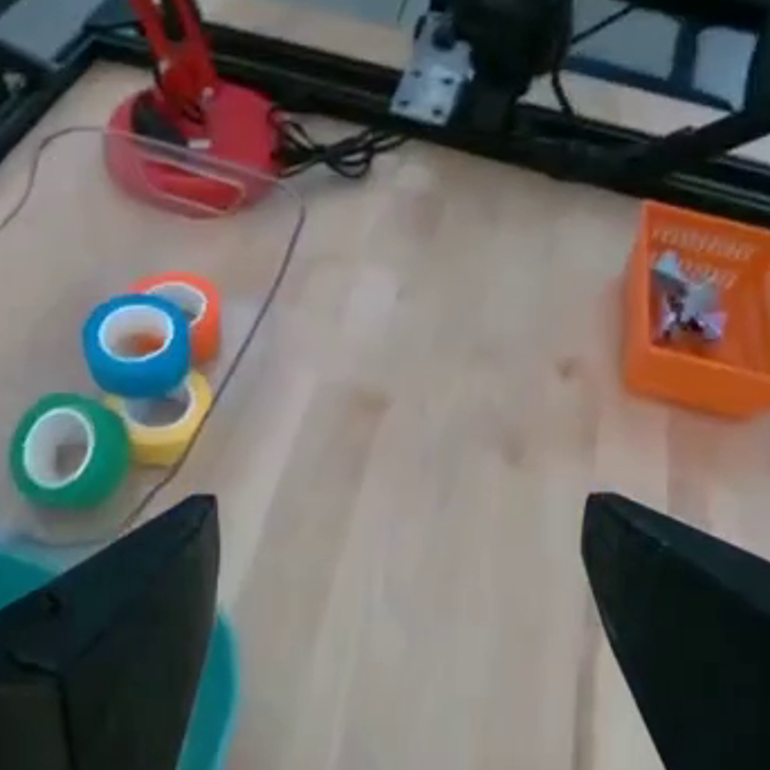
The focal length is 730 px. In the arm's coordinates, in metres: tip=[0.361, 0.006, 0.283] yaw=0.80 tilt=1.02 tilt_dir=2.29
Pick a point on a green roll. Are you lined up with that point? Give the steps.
Green roll: at (68, 447)
Spot straight below the gripper: below the image
Gap right in the image ≈ -0.125 m
Gap up in the image ≈ 0.174 m
Image right, in the arm's axes = (cos(yaw), sin(yaw)) = (cos(0.80), sin(0.80)) = (0.697, 0.717)
Image up, in the arm's axes = (-sin(yaw), cos(yaw)) = (-0.717, 0.697)
Move = gap right · image right + gap up · image up = -0.125 · (0.697, 0.717) + 0.174 · (-0.717, 0.697) = (-0.212, 0.032) m
New position = tip + move = (0.361, 0.006) + (-0.212, 0.032) = (0.149, 0.038) m
Length of the move = √((-0.212)² + 0.032²) = 0.214 m
Lined up (within 0.02 m)? 0.214 ≥ 0.02, so no
